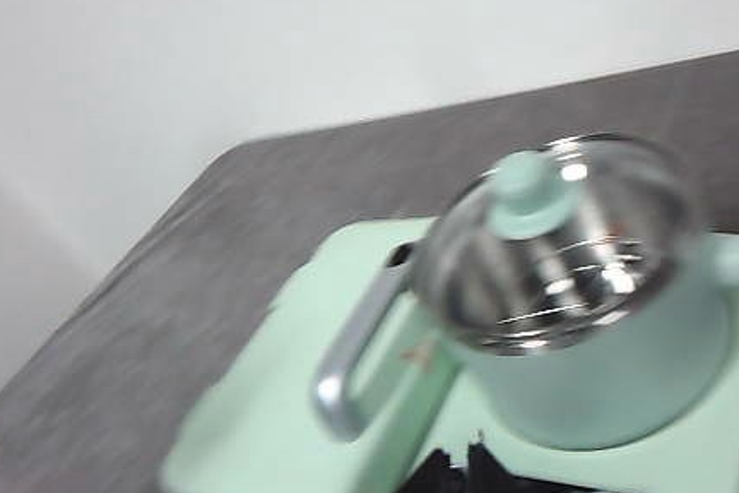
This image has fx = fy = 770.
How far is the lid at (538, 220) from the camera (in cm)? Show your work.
Physical size: about 9.9 cm
Opposite edges: (494, 167), (619, 317)
Apparent size = sqrt((619 - 494)^2 + (317 - 167)^2) = 195 px
Depth = focal length * physical size / apparent size = 770 * 9.9 / 195 = 39.1 cm
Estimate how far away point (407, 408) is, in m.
0.456
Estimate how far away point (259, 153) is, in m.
1.080
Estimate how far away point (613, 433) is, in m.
0.395
